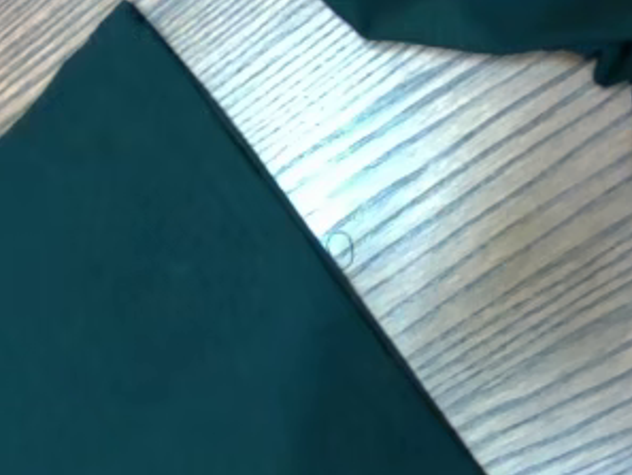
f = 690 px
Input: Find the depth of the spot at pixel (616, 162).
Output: 26.6 centimeters, roughly.
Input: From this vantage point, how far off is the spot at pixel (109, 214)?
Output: About 29.2 centimeters.
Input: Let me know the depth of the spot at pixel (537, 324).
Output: Approximately 27.3 centimeters.
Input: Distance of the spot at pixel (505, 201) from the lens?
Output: About 27.2 centimeters.
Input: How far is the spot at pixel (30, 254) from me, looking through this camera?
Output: Roughly 29.9 centimeters from the viewpoint.
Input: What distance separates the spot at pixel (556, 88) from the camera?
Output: Approximately 26.8 centimeters.
